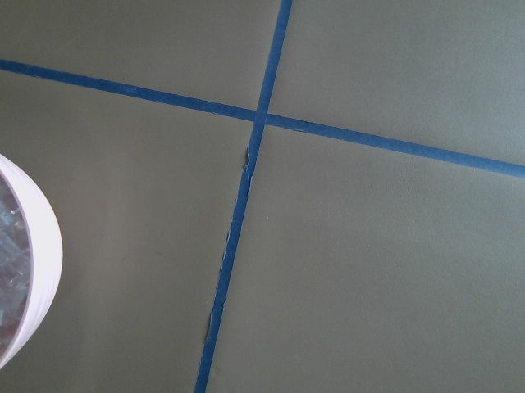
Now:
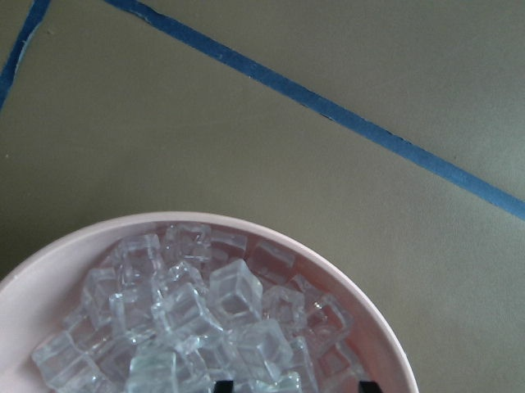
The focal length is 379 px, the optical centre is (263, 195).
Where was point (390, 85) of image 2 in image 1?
[68, 44]
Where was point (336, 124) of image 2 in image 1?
[40, 78]
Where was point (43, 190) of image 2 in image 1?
out of view
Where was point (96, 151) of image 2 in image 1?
out of view
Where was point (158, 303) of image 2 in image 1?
out of view
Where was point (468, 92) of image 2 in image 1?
[118, 35]
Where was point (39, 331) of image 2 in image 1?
out of view
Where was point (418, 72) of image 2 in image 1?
[83, 31]
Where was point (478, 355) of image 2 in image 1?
[182, 211]
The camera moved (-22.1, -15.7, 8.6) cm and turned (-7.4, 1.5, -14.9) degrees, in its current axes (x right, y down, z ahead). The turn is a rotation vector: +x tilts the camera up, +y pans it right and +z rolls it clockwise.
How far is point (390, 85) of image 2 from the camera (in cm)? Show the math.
In image 1: (68, 44)
Lens distortion: small
Without the rotation = (68, 44) rotated by (7.4, -1.5, 14.9) degrees = (97, -70)
Shift in x = 97 - 390 = -293 px
Pixels from centre = 97 - 263 = -166 px
Depth = (focal length · move right - pixels from centre · move ahead) / shift = (379 · (-22.1) - (-166) · 8.6) / (-293) = (-8375.9 - (-1427.6)) / (-293) = -6948.3 / (-293) = 23.7 cm
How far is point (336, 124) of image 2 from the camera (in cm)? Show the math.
In image 1: (40, 78)
Lens distortion: small
Without the rotation = (40, 78) rotated by (7.4, -1.5, 14.9) degrees = (60, -40)
Shift in x = 60 - 336 = -276 px
Pixels from centre = 60 - 263 = -203 px
Depth = (focal length · move right - pixels from centre · move ahead) / shift = (379 · (-22.1) - (-203) · 8.6) / (-276) = (-8375.9 - (-1745.8)) / (-276) = -6630.1 / (-276) = 24.0 cm
